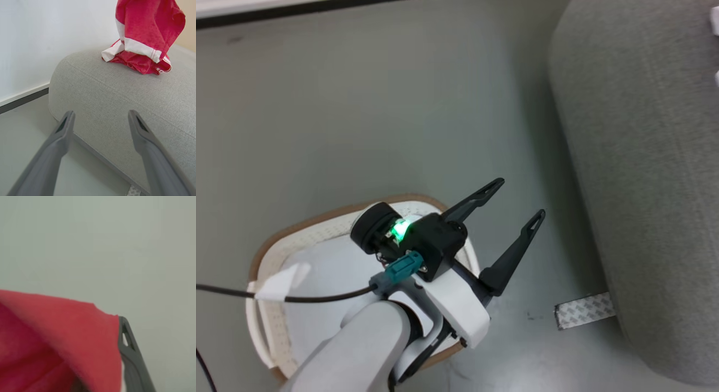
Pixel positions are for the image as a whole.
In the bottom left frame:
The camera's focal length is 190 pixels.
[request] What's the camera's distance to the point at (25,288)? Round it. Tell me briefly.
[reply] The point at (25,288) sits 17 in from the camera.
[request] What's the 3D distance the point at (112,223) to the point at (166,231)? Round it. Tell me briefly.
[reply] Measured in 3D, the distance from the point at (112,223) to the point at (166,231) is 6 in.
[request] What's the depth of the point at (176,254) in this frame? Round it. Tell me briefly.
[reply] Along the camera's viewing axis, the point at (176,254) is 20 in out.
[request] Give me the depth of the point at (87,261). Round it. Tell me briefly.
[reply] The point at (87,261) has a depth from the camera of 17 in.
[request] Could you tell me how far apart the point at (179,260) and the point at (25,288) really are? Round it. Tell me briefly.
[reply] The real-world distance between the point at (179,260) and the point at (25,288) is approximately 16 in.
